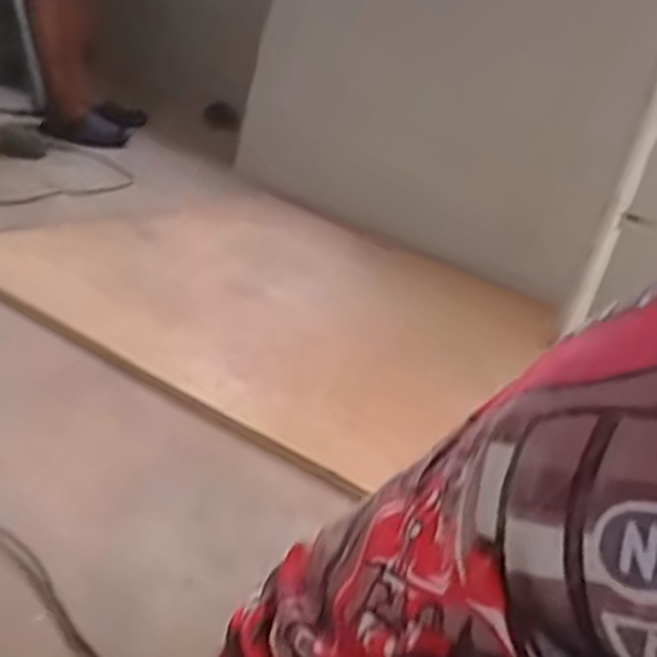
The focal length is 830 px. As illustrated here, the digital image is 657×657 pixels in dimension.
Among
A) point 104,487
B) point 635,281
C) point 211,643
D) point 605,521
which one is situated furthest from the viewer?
point 635,281

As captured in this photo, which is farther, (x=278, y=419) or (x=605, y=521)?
(x=278, y=419)

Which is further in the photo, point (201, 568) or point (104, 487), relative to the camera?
point (104, 487)

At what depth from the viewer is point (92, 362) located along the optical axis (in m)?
1.21

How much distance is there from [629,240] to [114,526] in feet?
2.95

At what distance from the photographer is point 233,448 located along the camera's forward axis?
1068 millimetres

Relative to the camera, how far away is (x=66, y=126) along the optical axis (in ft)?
8.14

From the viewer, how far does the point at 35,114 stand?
8.011 ft

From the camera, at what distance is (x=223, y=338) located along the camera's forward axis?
128.9 centimetres

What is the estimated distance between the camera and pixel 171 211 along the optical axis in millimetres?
1805

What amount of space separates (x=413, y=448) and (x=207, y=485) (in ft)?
0.91

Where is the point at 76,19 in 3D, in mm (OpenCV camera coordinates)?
(-687, -836, 2305)

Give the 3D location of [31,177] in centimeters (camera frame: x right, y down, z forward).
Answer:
(-67.4, -33.8, 190.1)

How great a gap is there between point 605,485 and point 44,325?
1234 mm

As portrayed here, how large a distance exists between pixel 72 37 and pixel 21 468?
1.70 meters

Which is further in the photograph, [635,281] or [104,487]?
[635,281]

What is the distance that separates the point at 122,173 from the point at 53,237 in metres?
0.49

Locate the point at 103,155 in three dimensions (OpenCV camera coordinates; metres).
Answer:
(-0.580, -0.439, 2.156)

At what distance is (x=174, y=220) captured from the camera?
174.8 centimetres

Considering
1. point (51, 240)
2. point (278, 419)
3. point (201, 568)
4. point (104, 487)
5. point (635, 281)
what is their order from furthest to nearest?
1. point (51, 240)
2. point (635, 281)
3. point (278, 419)
4. point (104, 487)
5. point (201, 568)

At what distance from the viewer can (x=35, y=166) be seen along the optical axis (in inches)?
76.35

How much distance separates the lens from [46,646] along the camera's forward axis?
0.74m
